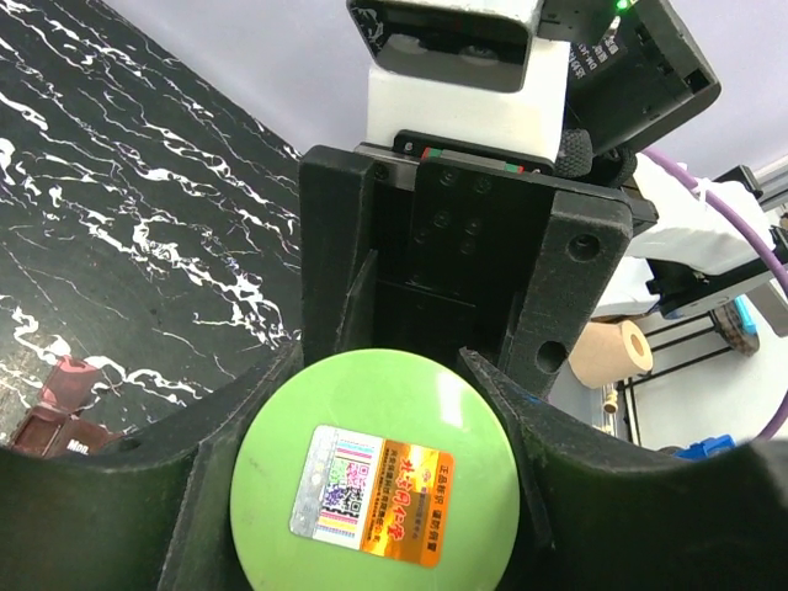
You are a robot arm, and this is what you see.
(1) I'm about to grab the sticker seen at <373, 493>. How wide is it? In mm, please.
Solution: Probably around 25 mm.
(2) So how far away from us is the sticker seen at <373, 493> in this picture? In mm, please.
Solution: Around 80 mm.
